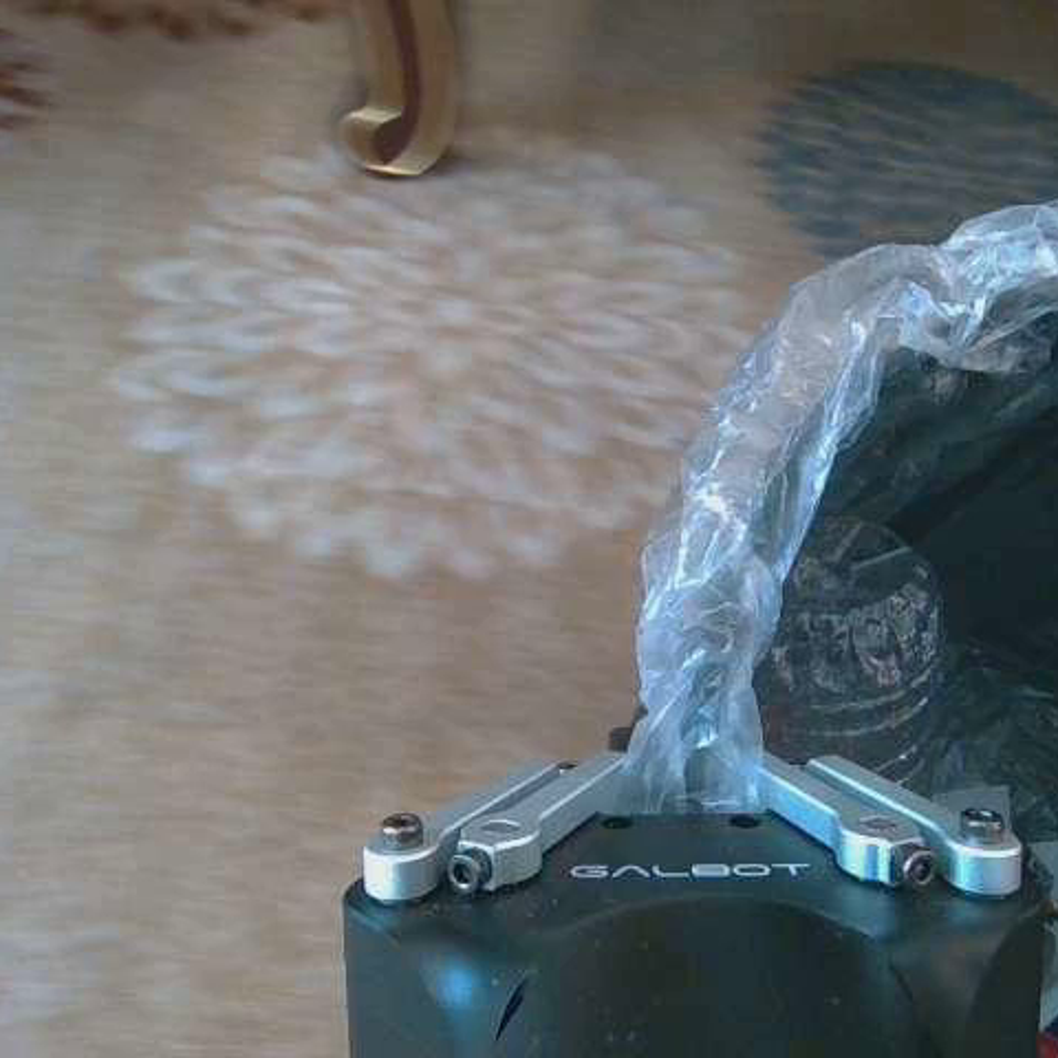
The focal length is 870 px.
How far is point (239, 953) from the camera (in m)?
0.413
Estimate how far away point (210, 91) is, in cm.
74.3
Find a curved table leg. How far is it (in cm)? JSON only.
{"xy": [397, 100], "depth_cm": 65.4}
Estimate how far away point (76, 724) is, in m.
0.460
